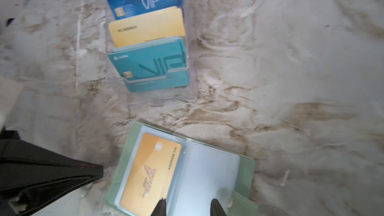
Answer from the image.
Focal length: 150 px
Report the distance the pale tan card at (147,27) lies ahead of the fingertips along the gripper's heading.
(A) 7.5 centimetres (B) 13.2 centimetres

B

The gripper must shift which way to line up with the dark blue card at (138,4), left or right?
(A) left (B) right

A

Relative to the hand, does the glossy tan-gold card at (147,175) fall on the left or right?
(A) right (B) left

B

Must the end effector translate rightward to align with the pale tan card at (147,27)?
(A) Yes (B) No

B

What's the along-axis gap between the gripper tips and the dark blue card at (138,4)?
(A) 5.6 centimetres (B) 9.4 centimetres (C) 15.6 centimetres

C

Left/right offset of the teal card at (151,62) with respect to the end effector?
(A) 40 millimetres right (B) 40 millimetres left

B

